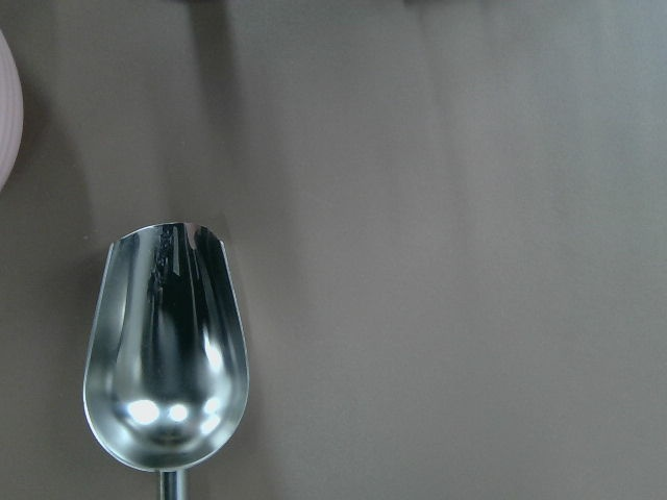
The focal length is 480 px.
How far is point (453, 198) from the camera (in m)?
0.326
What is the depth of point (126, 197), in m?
0.316
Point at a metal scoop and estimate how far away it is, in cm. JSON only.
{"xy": [168, 365], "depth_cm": 28.8}
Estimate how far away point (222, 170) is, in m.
0.318
